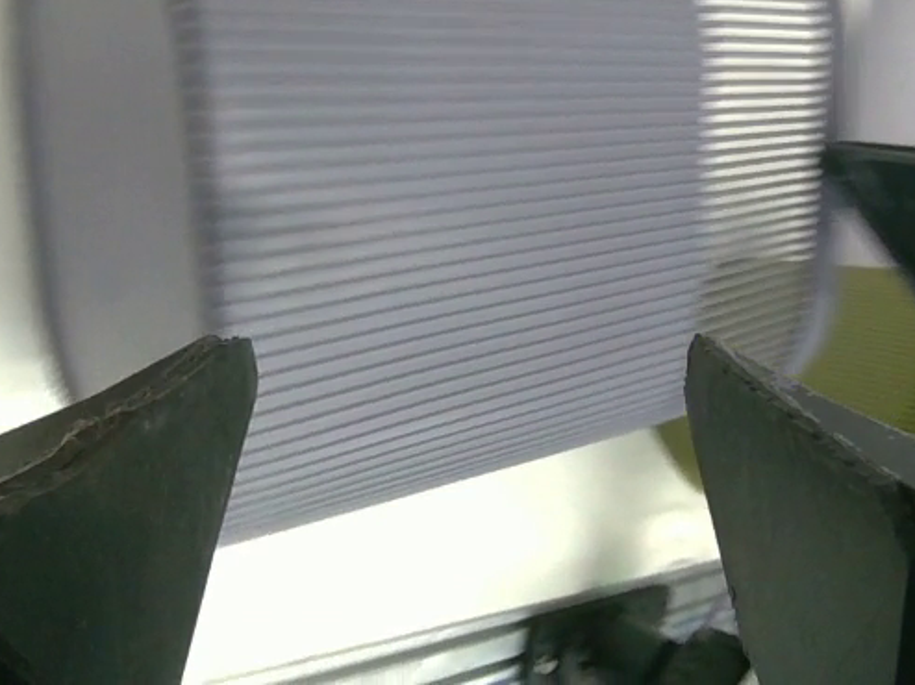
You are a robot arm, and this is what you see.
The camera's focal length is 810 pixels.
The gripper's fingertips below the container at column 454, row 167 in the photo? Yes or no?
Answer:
Yes.
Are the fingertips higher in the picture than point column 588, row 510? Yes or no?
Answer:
Yes.
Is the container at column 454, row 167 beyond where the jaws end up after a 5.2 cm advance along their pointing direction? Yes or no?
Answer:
Yes.
